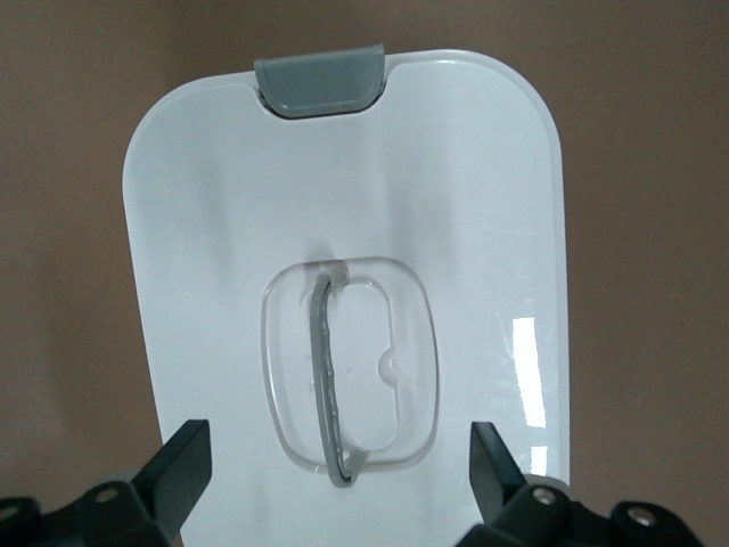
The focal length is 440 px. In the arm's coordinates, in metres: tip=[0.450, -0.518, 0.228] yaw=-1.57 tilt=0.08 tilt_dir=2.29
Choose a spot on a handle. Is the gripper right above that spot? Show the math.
Handle: pixel (343, 472)
Spot straight below the gripper: (358, 371)
Gap right in the image ~ -0.007 m
Gap up in the image ~ -0.048 m
Image right, in the arm's axes = (cos(yaw), sin(yaw)) = (cos(-1.57), sin(-1.57)) = (0.001, -1.000)
Image up, in the arm's axes = (-sin(yaw), cos(yaw)) = (1.000, 0.001)
Move = gap right * image right + gap up * image up = -0.007 * (0.001, -1.000) + (-0.048) * (1.000, 0.001) = (-0.048, 0.007) m
Target = tip + move = (0.450, -0.518) + (-0.048, 0.007) = (0.402, -0.511) m
Distance to move = sqrt((-0.048)**2 + 0.007**2) = 0.049 m
Lined up (within 0.02 m)? 0.049 >= 0.02, so no
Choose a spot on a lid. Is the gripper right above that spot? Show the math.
Lid: pixel (350, 274)
Spot straight below the gripper: (358, 371)
Gap right in the image ~ -0.003 m
Gap up in the image ~ 0.054 m
Image right, in the arm's axes = (cos(yaw), sin(yaw)) = (cos(-1.57), sin(-1.57)) = (0.001, -1.000)
Image up, in the arm's axes = (-sin(yaw), cos(yaw)) = (1.000, 0.001)
Move = gap right * image right + gap up * image up = -0.003 * (0.001, -1.000) + 0.054 * (1.000, 0.001) = (0.054, 0.003) m
Target = tip + move = (0.450, -0.518) + (0.054, 0.003) = (0.504, -0.515) m
Distance to move = sqrt(0.054**2 + 0.003**2) = 0.054 m
Lined up (within 0.02 m)? 0.054 >= 0.02, so no
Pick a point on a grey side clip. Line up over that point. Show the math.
Grey side clip: pixel (335, 82)
Spot straight below the gripper: (358, 371)
Gap right in the image ~ -0.007 m
Gap up in the image ~ 0.149 m
Image right, in the arm's axes = (cos(yaw), sin(yaw)) = (cos(-1.57), sin(-1.57)) = (0.001, -1.000)
Image up, in the arm's axes = (-sin(yaw), cos(yaw)) = (1.000, 0.001)
Move = gap right * image right + gap up * image up = -0.007 * (0.001, -1.000) + 0.149 * (1.000, 0.001) = (0.149, 0.007) m
Target = tip + move = (0.450, -0.518) + (0.149, 0.007) = (0.599, -0.511) m
Distance to move = sqrt(0.149**2 + 0.007**2) = 0.149 m
Lined up to begin with (within 0.02 m)? 0.149 >= 0.02, so no
